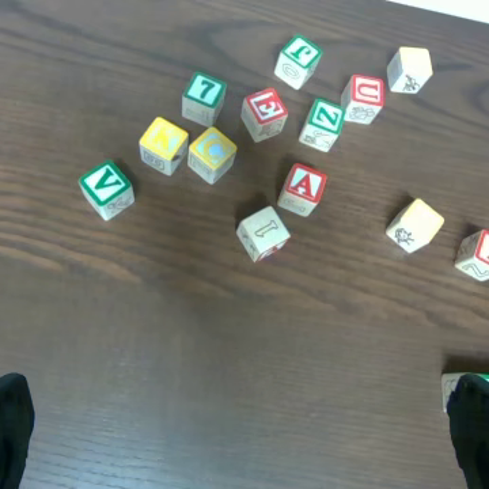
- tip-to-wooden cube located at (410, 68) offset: 16.4 centimeters right, then 3.9 centimeters up, then 37.6 centimeters forward.
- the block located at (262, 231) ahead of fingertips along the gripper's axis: 24.4 centimeters.
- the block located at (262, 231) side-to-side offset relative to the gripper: 2.0 centimeters right.
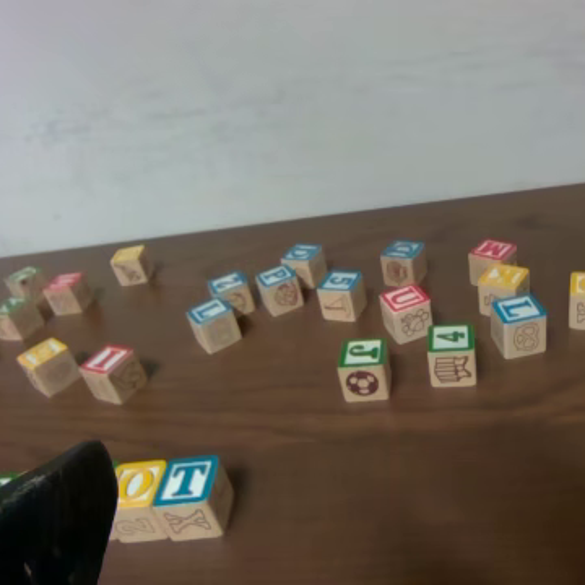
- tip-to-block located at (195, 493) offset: 8.9 centimeters left, then 13.5 centimeters down, then 12.9 centimeters forward.
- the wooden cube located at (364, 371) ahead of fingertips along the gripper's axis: 21.4 centimeters.
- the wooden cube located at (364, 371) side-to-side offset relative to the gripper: 0.4 centimeters left.
